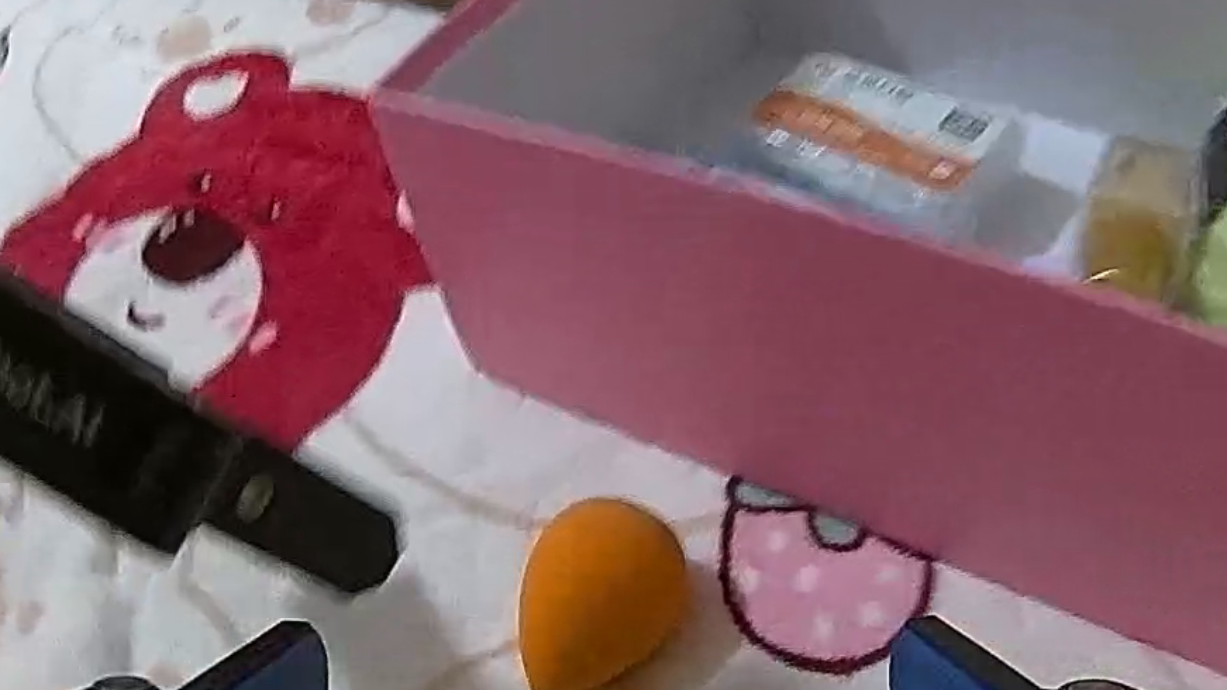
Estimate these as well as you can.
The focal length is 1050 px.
[request] the orange sponge egg how wide
[reply] ~4.1 centimetres
